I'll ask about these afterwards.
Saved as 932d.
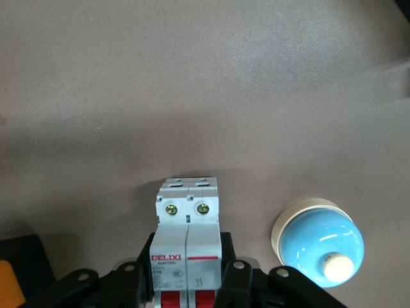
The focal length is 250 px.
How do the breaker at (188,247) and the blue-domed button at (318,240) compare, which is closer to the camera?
the breaker

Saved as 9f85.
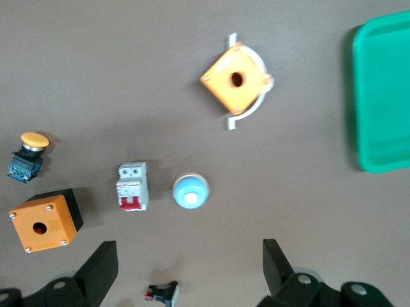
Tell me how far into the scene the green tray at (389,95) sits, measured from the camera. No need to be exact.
444mm

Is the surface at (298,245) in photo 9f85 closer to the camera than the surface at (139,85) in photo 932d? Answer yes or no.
no

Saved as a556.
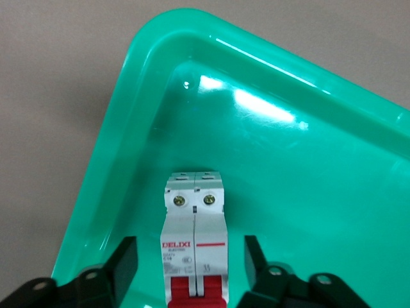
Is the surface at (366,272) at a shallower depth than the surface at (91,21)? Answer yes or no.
no

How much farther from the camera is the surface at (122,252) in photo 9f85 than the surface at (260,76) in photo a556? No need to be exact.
328mm

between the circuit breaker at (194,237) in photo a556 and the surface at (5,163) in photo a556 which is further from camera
the surface at (5,163) in photo a556

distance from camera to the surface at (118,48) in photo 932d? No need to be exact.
161mm

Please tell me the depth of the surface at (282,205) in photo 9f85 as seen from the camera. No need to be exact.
483mm

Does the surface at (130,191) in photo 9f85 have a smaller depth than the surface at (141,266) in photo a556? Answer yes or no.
no

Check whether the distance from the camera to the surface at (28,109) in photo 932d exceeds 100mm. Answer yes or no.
yes

